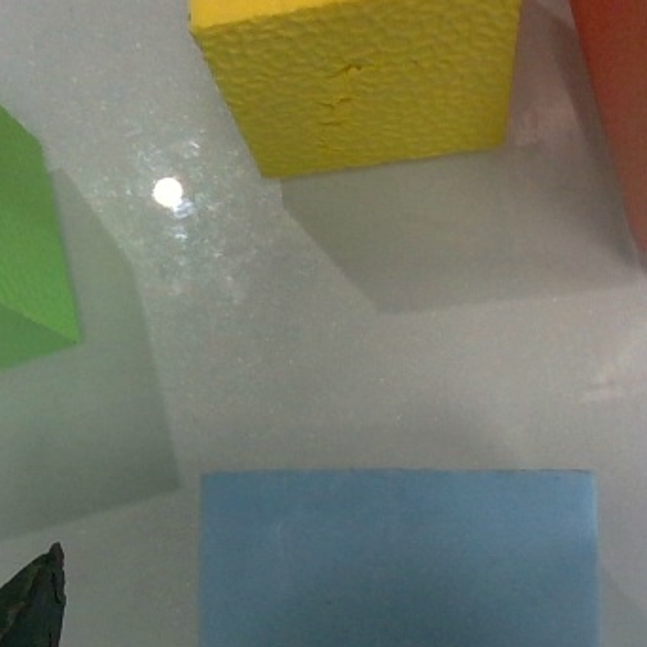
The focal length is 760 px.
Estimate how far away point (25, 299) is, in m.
0.174
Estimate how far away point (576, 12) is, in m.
0.173
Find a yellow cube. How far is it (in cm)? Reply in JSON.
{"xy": [356, 46], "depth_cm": 14.2}
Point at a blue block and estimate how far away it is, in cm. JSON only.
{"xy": [400, 621], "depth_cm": 10.5}
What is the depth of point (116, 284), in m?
0.206
